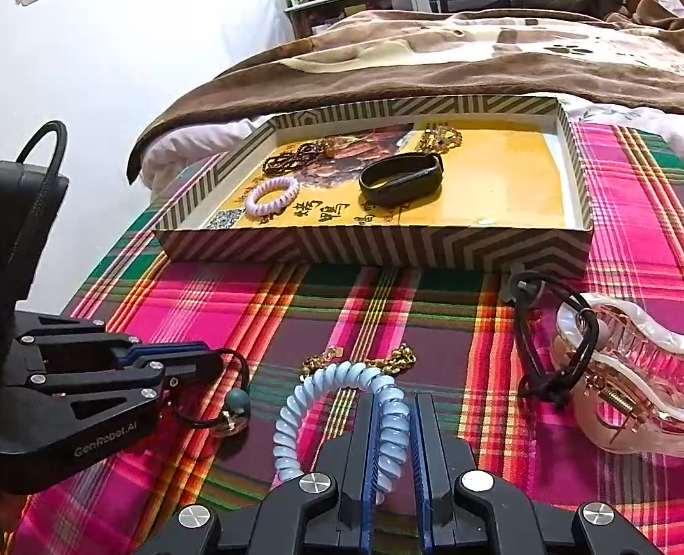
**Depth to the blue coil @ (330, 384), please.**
~13.5 cm

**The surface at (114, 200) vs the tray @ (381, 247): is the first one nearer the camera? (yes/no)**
no

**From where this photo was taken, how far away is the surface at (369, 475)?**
~8.0 cm

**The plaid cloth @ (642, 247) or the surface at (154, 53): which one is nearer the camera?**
the plaid cloth @ (642, 247)

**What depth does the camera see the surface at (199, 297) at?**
~27.6 cm

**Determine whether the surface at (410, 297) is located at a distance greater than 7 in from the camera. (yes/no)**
yes

